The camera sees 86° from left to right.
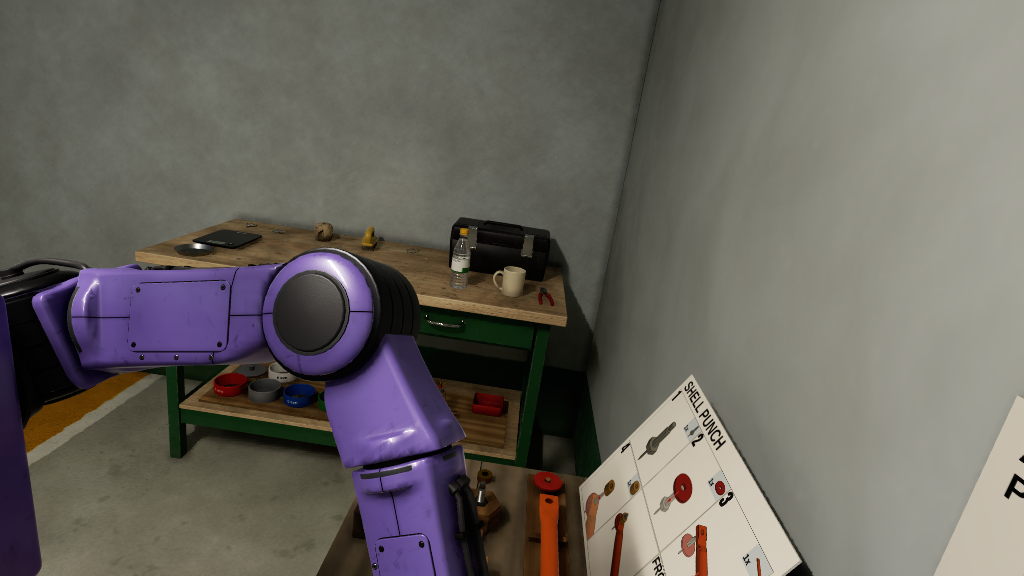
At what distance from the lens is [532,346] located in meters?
2.010

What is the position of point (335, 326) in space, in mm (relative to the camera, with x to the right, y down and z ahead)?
(-115, 25, 361)

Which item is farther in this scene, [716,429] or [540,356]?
[540,356]

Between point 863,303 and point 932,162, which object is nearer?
point 932,162

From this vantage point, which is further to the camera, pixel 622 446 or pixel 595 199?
pixel 595 199

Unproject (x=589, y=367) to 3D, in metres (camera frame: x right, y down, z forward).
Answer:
(0.359, 0.368, 2.558)

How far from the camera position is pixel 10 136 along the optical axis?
2461 mm

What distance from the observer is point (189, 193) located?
2.492 metres

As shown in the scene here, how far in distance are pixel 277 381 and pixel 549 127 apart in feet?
5.081

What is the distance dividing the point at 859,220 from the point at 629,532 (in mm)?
523

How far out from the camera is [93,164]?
2.478m

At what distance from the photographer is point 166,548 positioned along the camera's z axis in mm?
1789

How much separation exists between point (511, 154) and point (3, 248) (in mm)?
2452

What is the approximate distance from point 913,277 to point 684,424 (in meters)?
0.418

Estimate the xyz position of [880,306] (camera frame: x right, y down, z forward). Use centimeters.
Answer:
(39.0, 2.0, 58.4)

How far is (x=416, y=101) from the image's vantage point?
7.619 feet

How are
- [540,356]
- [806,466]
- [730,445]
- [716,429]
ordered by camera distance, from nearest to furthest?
[806,466]
[730,445]
[716,429]
[540,356]

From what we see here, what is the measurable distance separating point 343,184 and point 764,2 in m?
1.854

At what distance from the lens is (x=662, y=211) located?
1609mm

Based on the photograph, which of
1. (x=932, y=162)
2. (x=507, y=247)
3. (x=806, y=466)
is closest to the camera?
(x=932, y=162)

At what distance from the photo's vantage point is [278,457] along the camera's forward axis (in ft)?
7.540

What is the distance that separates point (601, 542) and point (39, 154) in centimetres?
295.1

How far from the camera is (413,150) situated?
238.2 centimetres
